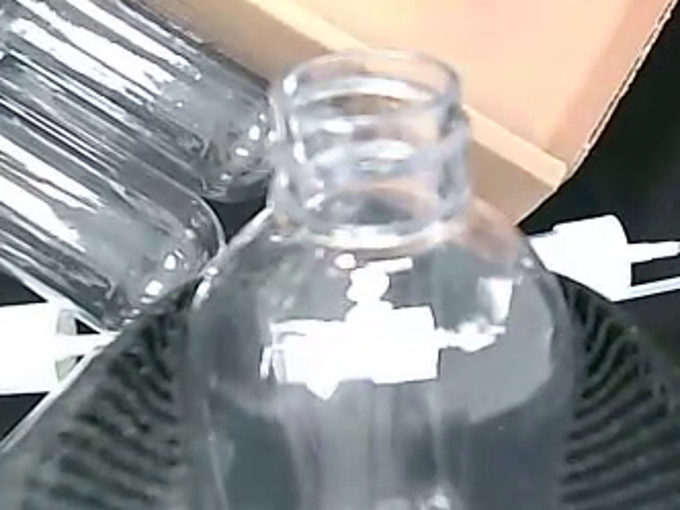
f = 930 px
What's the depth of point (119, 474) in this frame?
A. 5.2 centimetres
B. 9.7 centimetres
B. 9.7 centimetres
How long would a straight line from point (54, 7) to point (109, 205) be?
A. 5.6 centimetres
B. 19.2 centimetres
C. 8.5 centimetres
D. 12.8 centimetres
A. 5.6 centimetres
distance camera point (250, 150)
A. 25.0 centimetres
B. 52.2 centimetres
A. 25.0 centimetres
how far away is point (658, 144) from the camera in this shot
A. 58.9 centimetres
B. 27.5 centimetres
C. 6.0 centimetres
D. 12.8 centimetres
B. 27.5 centimetres
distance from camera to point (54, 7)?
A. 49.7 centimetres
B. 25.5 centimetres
B. 25.5 centimetres
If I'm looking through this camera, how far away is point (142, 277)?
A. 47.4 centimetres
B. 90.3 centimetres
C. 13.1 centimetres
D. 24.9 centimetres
D. 24.9 centimetres
